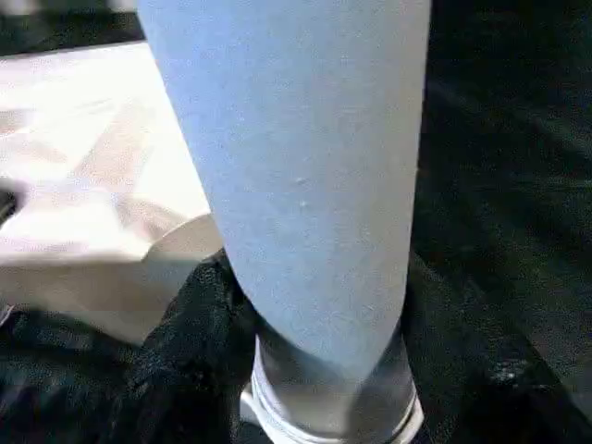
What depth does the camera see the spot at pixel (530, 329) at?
That's 18.1 cm.
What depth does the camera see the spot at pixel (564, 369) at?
That's 16.6 cm.
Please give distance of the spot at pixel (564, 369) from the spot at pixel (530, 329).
They're about 2.1 cm apart.
